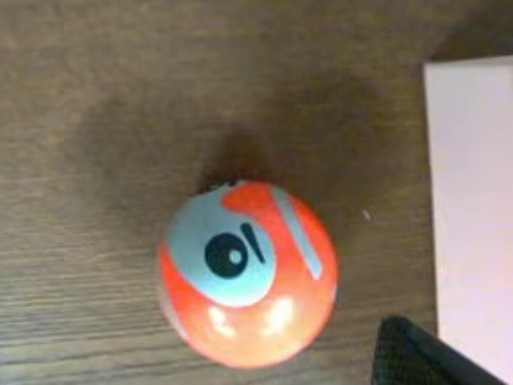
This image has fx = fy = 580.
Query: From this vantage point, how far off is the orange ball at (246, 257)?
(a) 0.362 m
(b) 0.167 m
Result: (b) 0.167 m
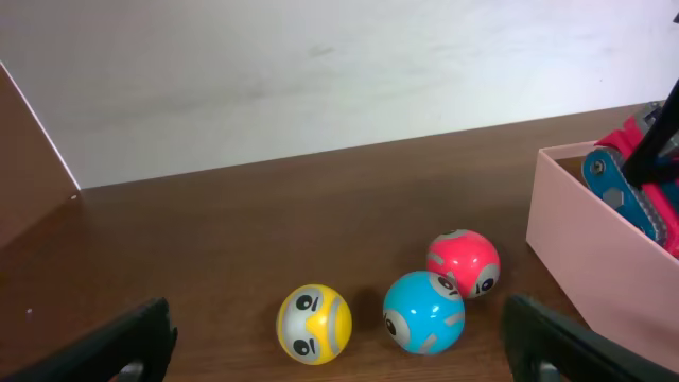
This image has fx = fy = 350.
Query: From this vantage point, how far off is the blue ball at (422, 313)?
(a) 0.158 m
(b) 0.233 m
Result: (b) 0.233 m
